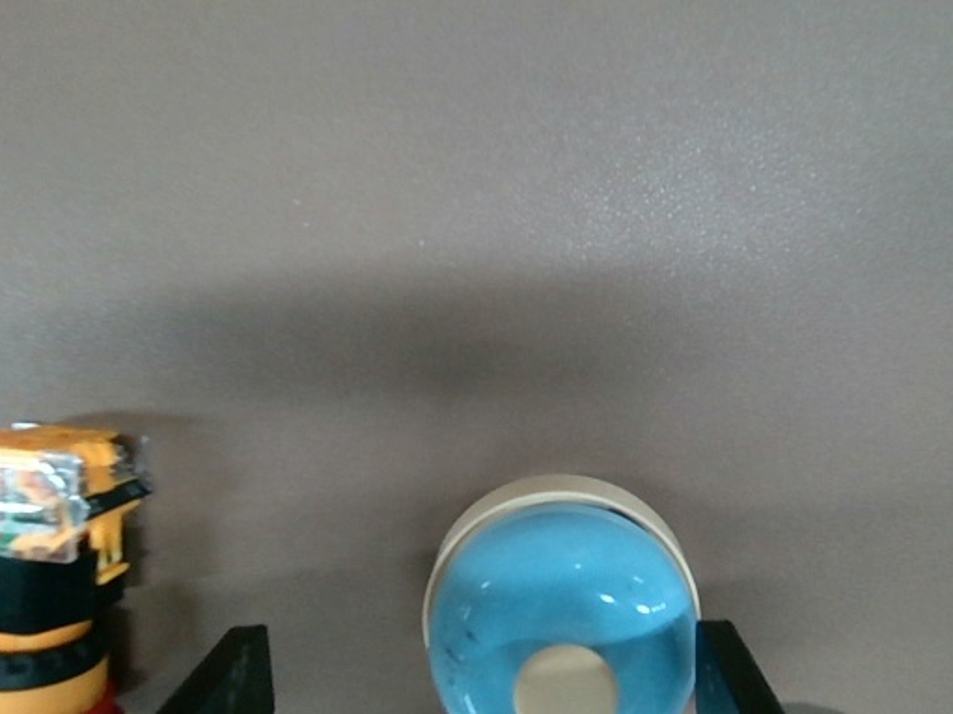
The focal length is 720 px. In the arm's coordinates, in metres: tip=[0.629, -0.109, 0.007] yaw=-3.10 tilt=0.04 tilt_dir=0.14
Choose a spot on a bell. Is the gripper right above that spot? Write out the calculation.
Bell: at (564, 651)
Where the gripper would land: (482, 636)
Gap right in the image ~ 0.018 m
Gap up in the image ~ 0.008 m (measured in the arm's xy plane; from this camera angle, the point appears below the landing spot)
Image right, in the arm's axes = (cos(yaw), sin(yaw)) = (cos(-3.10), sin(-3.10)) = (-0.999, -0.042)
Image up, in the arm's axes = (-sin(yaw), cos(yaw)) = (0.042, -0.999)
Move = gap right * image right + gap up * image up = 0.018 * (-0.999, -0.042) + 0.008 * (0.042, -0.999) = (-0.018, -0.009) m
New position = tip + move = (0.629, -0.109) + (-0.018, -0.009) = (0.611, -0.118) m
Length of the move = sqrt((-0.018)**2 + (-0.009)**2) = 0.02012 m
Lined up (within 0.02 m)? 0.02012 >= 0.02, so no
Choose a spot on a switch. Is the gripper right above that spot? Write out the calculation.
Switch: at (23, 576)
Where the gripper would land: (482, 636)
Gap right in the image ~ -0.094 m
Gap up in the image ~ 0.020 m
Image right, in the arm's axes = (cos(yaw), sin(yaw)) = (cos(-3.10), sin(-3.10)) = (-0.999, -0.042)
Image up, in the arm's axes = (-sin(yaw), cos(yaw)) = (0.042, -0.999)
Move = gap right * image right + gap up * image up = -0.094 * (-0.999, -0.042) + 0.020 * (0.042, -0.999) = (0.095, -0.016) m
New position = tip + move = (0.629, -0.109) + (0.095, -0.016) = (0.724, -0.125) m
Length of the move = sqrt(0.095**2 + (-0.016)**2) = 0.096 m
Lined up (within 0.02 m)? 0.096 >= 0.02, so no
